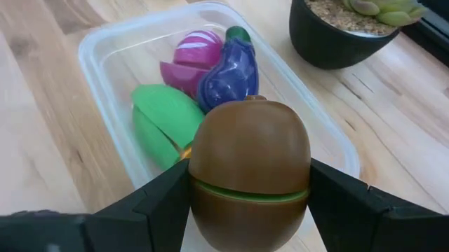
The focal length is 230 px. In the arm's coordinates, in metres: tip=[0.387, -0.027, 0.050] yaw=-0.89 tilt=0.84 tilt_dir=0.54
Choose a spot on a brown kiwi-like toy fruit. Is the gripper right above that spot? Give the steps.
Brown kiwi-like toy fruit: pixel (250, 171)
Going straight down, the gripper lands at: (247, 166)
Error right in the picture ≈ -0.007 m
Error up in the picture ≈ -0.011 m
Picture right, in the arm's axes = (cos(yaw), sin(yaw)) = (cos(-0.89), sin(-0.89)) = (0.629, -0.777)
Picture up, in the arm's axes = (-sin(yaw), cos(yaw)) = (0.777, 0.629)
Move = error right · picture right + error up · picture up = -0.007 · (0.629, -0.777) + (-0.011) · (0.777, 0.629) = (-0.013, -0.001) m
Target = tip + move = (0.387, -0.027) + (-0.013, -0.001) = (0.374, -0.028) m
Length of the move = √((-0.013)² + (-0.001)²) = 0.013 m
Lined up (within 0.02 m)? 0.013 < 0.02, so yes
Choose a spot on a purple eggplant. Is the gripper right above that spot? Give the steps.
Purple eggplant: pixel (228, 70)
Going straight down, the gripper lands at: (247, 166)
Error right in the picture ≈ -0.008 m
Error up in the picture ≈ 0.062 m
Picture right, in the arm's axes = (cos(yaw), sin(yaw)) = (cos(-0.89), sin(-0.89)) = (0.629, -0.777)
Picture up, in the arm's axes = (-sin(yaw), cos(yaw)) = (0.777, 0.629)
Move = error right · picture right + error up · picture up = -0.008 · (0.629, -0.777) + 0.062 · (0.777, 0.629) = (0.043, 0.045) m
Target = tip + move = (0.387, -0.027) + (0.043, 0.045) = (0.430, 0.018) m
Length of the move = √(0.043² + 0.045²) = 0.062 m
Lined up (within 0.02 m)? 0.062 ≥ 0.02, so no
